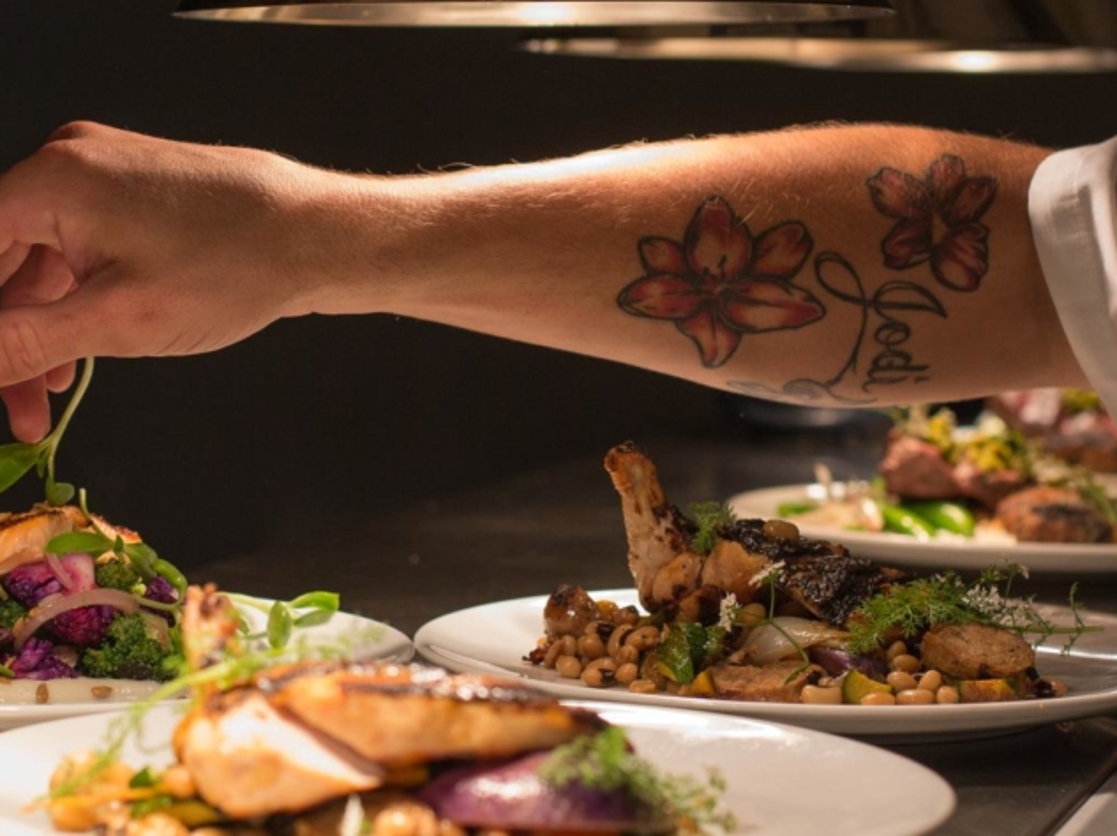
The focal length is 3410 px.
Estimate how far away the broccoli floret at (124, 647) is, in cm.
99.0
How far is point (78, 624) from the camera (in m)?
0.995
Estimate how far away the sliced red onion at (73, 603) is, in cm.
99.7
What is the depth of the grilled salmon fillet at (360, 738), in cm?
82.0
